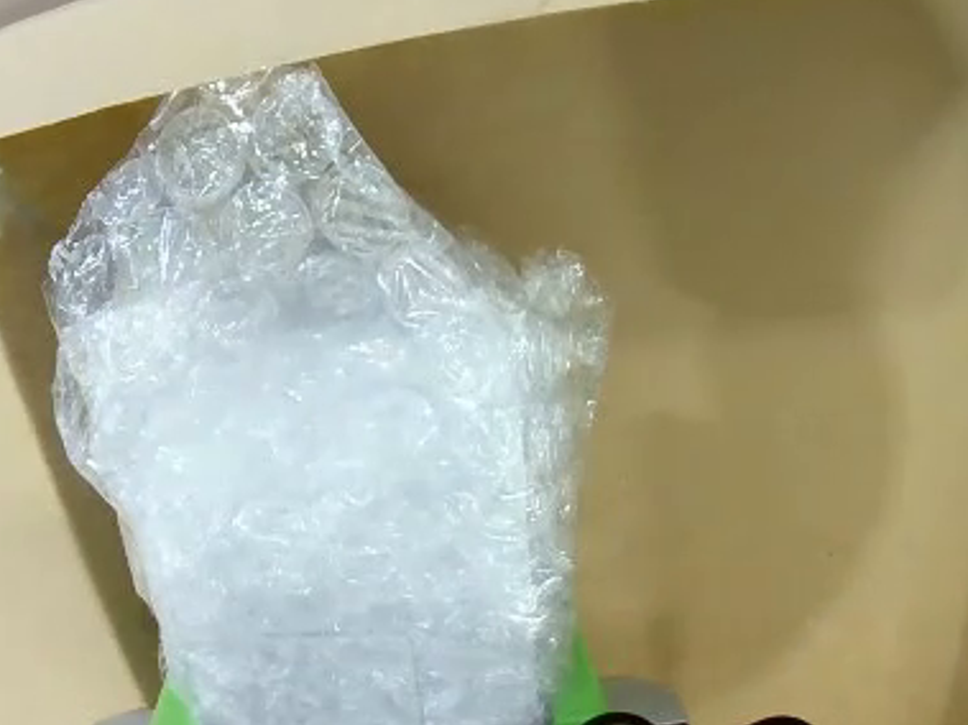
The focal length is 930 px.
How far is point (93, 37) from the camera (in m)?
0.105
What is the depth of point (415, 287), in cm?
9.8
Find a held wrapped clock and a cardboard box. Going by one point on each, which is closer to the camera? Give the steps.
Held wrapped clock: at (325, 491), depth ~ 10.3 cm
Cardboard box: at (772, 261), depth ~ 18.1 cm
Depths: 10.3 < 18.1
Closer: held wrapped clock
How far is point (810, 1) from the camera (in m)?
0.157
